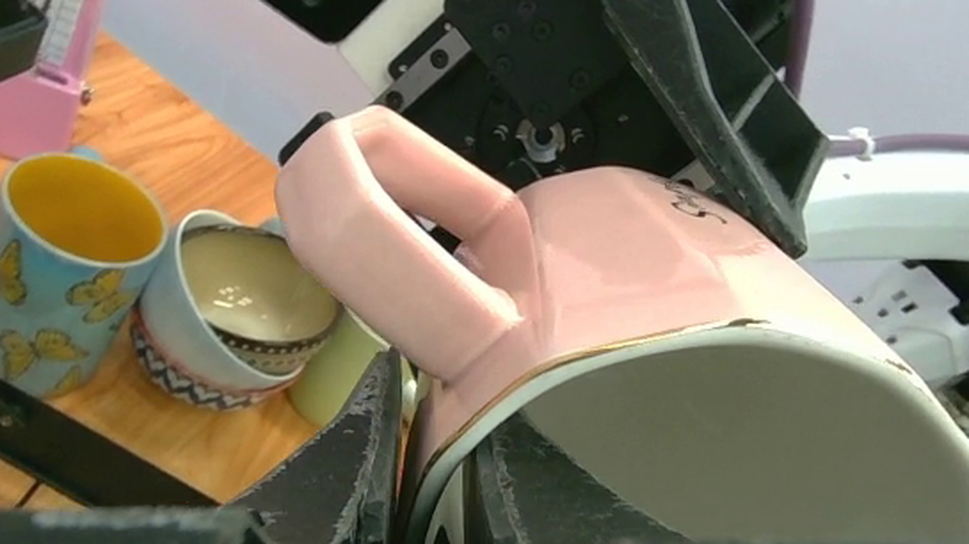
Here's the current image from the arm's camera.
Prompt: Compared with the left side of the image, does the right side show less or more of the blue butterfly mug at pixel (40, 335)? Format: JSON
Response: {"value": "less"}

Prompt: Does the blue butterfly mug at pixel (40, 335) sit sideways between the pink mug at pixel (616, 317) and the image's right edge? Format: JSON
Response: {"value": "no"}

